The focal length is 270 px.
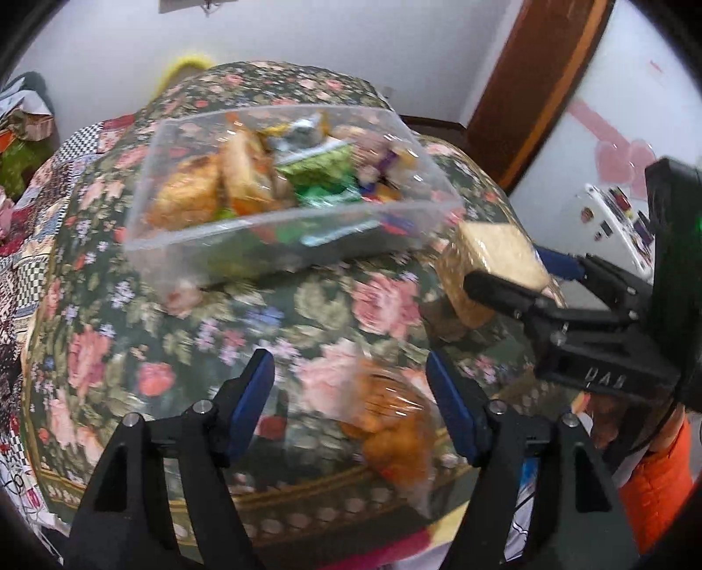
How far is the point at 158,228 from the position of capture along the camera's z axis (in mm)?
155

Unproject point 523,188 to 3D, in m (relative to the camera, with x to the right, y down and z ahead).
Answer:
(0.878, -0.484, 1.120)

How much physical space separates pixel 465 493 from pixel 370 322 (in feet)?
0.506

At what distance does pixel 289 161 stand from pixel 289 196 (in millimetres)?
29

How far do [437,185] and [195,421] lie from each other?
0.793 feet

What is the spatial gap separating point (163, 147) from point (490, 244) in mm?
280

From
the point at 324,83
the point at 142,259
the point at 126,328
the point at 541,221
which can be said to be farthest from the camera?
the point at 541,221

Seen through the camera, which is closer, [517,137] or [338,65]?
[338,65]

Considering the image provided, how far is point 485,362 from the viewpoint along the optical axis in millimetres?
204

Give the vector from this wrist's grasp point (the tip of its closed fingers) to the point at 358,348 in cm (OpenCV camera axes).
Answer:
(0.5, 1.2, 6.0)

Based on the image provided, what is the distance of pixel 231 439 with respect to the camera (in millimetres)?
64

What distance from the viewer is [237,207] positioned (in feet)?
0.516

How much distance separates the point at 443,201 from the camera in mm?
203

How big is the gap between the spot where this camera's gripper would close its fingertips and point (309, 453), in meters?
0.075

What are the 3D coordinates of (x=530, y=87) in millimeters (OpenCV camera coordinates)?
(1277, -1406, 1215)

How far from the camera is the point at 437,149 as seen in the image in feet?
1.231

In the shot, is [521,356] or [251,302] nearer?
[251,302]

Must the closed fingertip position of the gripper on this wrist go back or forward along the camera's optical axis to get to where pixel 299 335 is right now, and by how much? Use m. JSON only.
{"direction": "forward", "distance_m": 0.057}

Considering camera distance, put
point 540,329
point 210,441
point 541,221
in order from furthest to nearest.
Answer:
point 541,221 → point 540,329 → point 210,441

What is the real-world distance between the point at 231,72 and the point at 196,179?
59.3 centimetres

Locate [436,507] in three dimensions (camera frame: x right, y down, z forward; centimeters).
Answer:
(5.8, 15.3, 12.9)

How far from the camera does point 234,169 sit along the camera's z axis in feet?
0.521

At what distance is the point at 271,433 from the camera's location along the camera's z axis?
0.470 feet

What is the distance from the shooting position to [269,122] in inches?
9.19

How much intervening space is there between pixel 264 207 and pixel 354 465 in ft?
0.581

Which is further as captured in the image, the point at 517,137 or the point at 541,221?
the point at 517,137

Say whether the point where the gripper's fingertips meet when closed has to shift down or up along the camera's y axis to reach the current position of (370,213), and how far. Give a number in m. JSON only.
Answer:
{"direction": "up", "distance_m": 0.083}
